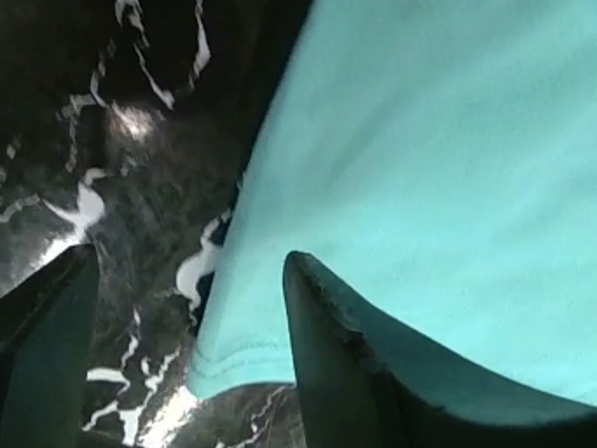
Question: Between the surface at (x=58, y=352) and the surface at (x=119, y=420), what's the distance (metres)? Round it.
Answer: 0.11 metres

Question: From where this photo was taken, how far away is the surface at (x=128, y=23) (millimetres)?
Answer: 130 millimetres

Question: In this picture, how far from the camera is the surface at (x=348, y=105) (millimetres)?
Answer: 149 millimetres

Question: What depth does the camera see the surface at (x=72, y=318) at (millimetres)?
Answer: 120 millimetres

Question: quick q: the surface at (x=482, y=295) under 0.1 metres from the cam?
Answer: no

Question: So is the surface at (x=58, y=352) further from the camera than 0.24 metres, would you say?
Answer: no

